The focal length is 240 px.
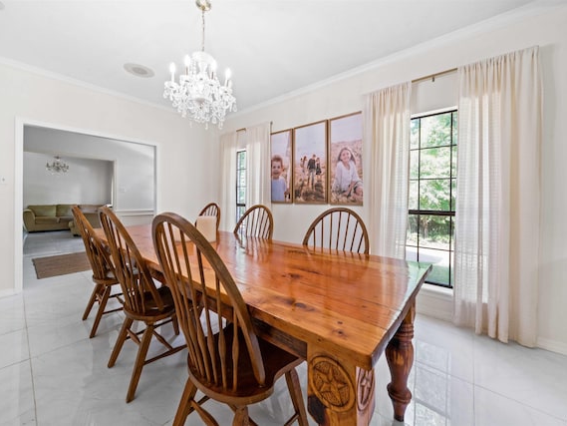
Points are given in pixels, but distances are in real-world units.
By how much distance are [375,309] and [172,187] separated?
4.03m

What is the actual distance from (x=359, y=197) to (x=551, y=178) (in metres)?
1.48

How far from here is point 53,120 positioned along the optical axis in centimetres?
294

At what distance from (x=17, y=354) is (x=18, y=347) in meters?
0.12

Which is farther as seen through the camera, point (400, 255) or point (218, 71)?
point (218, 71)

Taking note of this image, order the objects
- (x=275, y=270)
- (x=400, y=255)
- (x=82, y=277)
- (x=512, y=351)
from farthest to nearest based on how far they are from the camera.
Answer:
(x=82, y=277) > (x=400, y=255) > (x=512, y=351) > (x=275, y=270)

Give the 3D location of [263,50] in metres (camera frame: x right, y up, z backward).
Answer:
(-0.20, 1.65, -2.44)

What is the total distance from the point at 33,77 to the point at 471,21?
15.0 ft

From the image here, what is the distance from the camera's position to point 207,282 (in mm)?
961

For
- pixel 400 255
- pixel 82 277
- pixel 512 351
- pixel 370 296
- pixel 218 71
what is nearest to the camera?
pixel 370 296

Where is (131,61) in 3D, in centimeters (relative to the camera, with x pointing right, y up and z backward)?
(-168, 167, -265)

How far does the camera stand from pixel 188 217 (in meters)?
4.26

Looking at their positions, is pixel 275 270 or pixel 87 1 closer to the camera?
pixel 275 270

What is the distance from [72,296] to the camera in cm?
272

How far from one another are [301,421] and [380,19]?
110 inches

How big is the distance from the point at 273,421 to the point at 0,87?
4139 mm

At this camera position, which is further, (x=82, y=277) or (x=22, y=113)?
(x=82, y=277)

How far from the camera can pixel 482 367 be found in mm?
1568

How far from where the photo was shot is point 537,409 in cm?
124

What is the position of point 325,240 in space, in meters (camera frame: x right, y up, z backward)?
(0.53, -0.35, -3.05)

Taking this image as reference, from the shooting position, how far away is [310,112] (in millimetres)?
3198

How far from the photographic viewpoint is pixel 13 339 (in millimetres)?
1856

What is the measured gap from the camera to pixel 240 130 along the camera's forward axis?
13.3 ft
